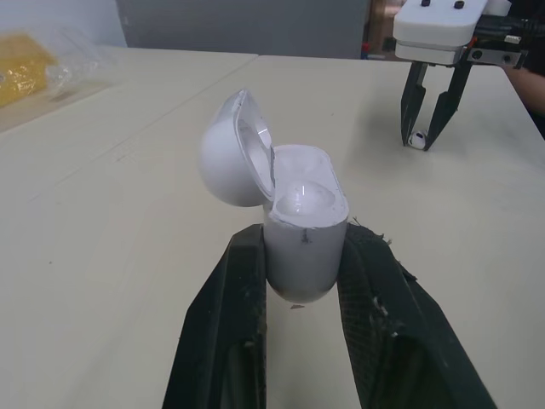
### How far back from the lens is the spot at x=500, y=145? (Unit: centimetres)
About 33.2 cm

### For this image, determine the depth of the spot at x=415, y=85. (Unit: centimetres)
About 28.8 cm

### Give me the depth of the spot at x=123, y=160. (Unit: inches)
About 12.6 in

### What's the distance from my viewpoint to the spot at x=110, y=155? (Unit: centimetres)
About 32.8 cm

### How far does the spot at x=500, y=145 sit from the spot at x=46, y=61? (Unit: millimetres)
About 613 mm

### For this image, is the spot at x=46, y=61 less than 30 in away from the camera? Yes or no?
Yes

